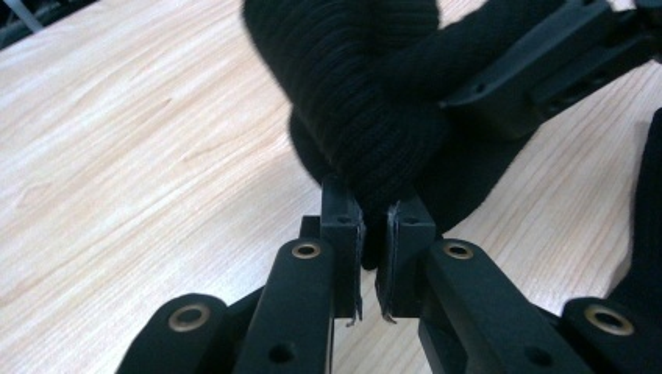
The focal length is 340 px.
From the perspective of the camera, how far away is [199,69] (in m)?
0.262

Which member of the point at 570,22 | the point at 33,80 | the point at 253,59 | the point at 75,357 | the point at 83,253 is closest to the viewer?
the point at 570,22

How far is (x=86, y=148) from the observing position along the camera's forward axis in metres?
0.227

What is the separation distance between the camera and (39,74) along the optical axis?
0.284 meters

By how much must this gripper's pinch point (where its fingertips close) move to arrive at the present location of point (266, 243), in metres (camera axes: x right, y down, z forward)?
(-0.043, 0.022, 0.061)

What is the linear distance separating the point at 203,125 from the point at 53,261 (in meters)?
0.114

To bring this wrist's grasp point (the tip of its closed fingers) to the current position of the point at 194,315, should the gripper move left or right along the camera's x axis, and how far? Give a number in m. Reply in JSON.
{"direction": "left", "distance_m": 0.034}

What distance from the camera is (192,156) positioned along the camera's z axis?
21.3 cm

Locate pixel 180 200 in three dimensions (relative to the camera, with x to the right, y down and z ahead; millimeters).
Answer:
(-87, 7, 196)

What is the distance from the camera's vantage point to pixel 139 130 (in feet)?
0.760

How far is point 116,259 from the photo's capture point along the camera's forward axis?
17.9 cm

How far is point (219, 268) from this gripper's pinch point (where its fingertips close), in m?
0.093

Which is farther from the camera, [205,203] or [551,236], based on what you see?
[205,203]

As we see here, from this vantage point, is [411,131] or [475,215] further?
[475,215]

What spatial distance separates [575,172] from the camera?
178mm

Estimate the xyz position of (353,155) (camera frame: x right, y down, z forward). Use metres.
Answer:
(0.006, -0.008, 0.085)

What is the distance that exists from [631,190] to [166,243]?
0.241 meters

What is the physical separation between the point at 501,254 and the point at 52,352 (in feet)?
0.704

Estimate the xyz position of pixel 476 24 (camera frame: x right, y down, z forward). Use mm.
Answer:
(35, -40, 82)

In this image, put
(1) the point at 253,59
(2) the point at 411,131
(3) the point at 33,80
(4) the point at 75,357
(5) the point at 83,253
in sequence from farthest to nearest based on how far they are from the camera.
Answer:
(3) the point at 33,80 > (1) the point at 253,59 > (5) the point at 83,253 > (4) the point at 75,357 > (2) the point at 411,131

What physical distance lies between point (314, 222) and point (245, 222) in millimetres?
101

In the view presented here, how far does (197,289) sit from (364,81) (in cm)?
13.5

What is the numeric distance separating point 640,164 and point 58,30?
46.7 centimetres

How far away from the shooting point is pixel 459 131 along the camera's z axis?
94mm

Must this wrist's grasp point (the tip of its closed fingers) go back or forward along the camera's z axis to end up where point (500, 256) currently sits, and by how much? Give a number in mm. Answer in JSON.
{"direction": "forward", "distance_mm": 45}

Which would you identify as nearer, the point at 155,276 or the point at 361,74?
the point at 361,74

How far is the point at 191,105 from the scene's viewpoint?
0.240 metres
